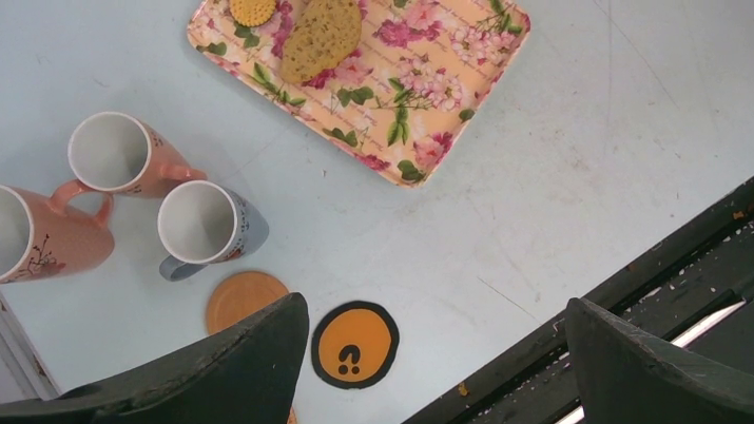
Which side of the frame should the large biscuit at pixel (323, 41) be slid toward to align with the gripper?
right
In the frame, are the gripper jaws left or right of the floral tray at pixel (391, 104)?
right
